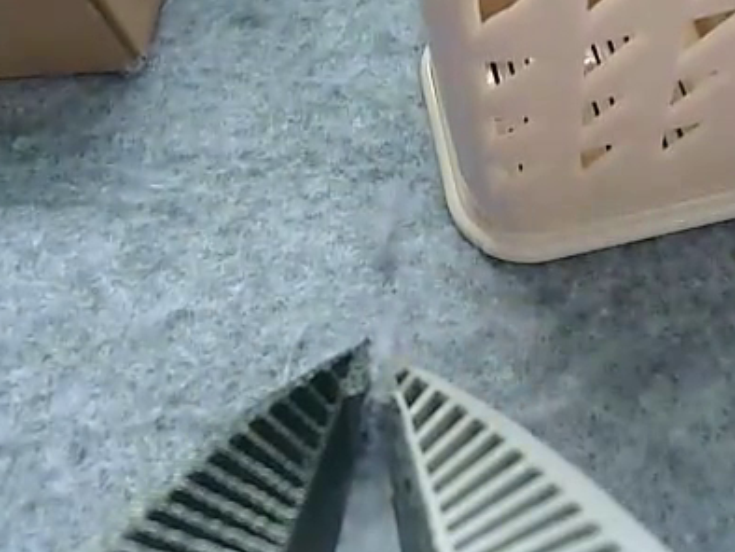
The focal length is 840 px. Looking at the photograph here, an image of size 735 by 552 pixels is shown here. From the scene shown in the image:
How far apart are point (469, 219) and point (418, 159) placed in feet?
0.079

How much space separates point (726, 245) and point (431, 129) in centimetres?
7.4

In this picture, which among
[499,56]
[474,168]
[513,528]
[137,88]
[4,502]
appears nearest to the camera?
[513,528]

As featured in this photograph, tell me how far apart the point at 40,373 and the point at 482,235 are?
0.107 m

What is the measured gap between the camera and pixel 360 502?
169 millimetres

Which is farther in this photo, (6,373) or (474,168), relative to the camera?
(6,373)

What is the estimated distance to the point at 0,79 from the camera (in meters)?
0.244

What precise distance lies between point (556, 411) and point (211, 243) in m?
0.091

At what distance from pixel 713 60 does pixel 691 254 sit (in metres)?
0.057

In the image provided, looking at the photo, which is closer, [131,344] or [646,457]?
[646,457]

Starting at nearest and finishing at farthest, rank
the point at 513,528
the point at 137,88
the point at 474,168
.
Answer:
the point at 513,528 → the point at 474,168 → the point at 137,88

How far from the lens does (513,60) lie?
0.127 meters

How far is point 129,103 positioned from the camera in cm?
23.0

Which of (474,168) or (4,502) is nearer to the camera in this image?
(474,168)

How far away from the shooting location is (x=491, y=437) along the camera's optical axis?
10.7 cm

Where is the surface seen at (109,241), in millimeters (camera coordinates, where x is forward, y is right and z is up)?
(213, -64, 9)

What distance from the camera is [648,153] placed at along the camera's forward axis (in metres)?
0.156

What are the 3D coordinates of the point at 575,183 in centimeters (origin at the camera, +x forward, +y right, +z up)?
(16.3, 4.1, 1.8)

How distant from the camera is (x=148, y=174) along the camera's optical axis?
0.219m

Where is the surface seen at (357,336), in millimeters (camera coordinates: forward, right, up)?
(188, -2, -13)

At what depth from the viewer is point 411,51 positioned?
217 millimetres

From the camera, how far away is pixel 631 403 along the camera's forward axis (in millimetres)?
169

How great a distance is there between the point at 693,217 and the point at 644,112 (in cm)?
4.2
